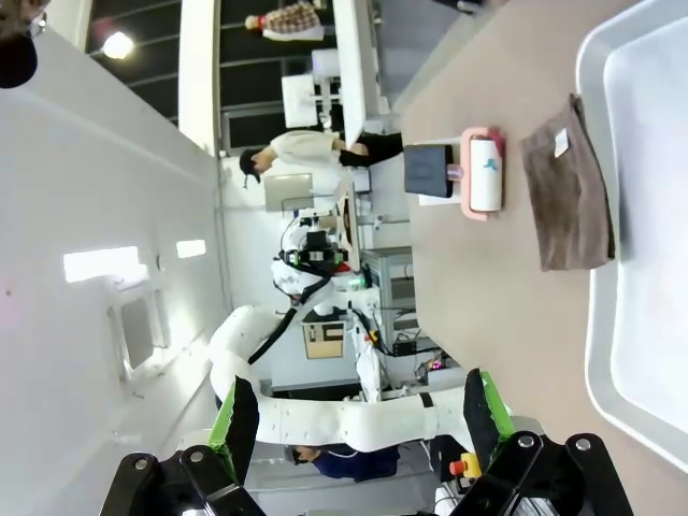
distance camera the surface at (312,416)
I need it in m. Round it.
0.82
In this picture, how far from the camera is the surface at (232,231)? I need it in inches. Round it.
213
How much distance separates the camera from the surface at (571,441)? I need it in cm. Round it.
9
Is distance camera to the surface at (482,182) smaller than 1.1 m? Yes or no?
yes
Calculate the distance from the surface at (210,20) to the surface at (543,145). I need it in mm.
5567
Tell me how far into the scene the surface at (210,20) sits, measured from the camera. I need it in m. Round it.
4.43
